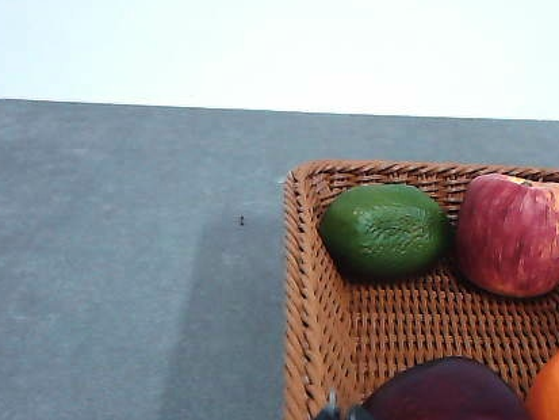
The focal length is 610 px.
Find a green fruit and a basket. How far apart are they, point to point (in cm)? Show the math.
Green fruit: pixel (382, 231), depth: about 35.4 cm
Basket: pixel (352, 333), depth: about 33.8 cm
Gap in the image plane: about 6.1 cm
Depth gap = 35.4 - 33.8 = 1.6 cm
Distance = sqrt(gap in the image plane^2 + depth gap^2) = sqrt(6.1^2 + 1.6^2) = 6.3 cm
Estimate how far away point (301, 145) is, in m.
0.62
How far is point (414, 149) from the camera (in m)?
0.64
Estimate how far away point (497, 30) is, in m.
0.69
